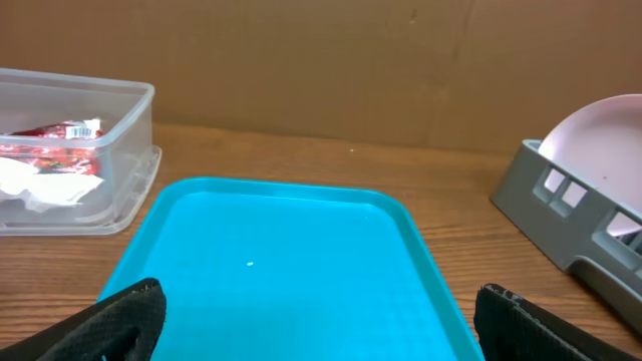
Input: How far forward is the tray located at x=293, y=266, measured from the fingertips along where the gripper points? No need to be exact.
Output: About 19 cm.
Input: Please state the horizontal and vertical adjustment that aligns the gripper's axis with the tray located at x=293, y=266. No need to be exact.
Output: Left: 3 cm, then down: 15 cm.
